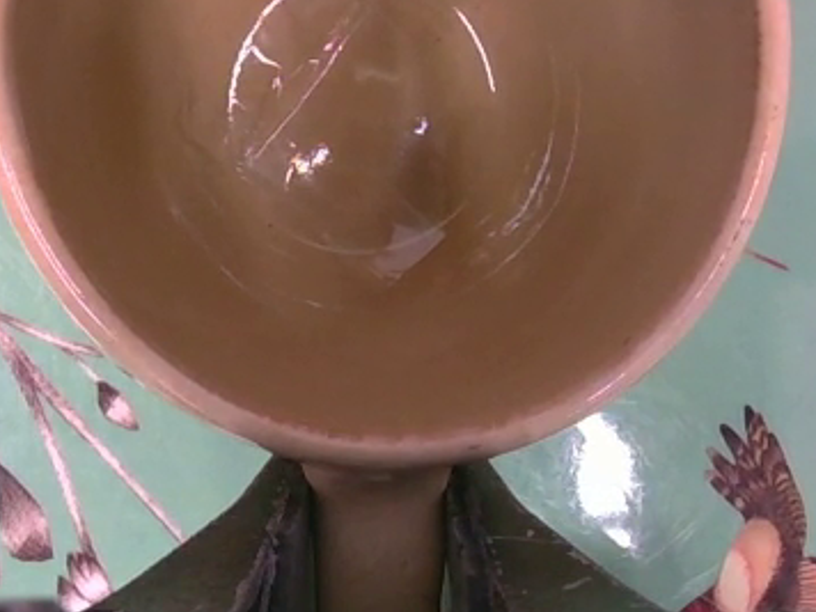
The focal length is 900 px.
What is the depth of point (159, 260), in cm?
11.3
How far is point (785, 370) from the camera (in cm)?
19.4
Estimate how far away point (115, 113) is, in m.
0.112
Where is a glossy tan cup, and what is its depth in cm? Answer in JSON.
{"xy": [381, 90], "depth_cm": 14.4}
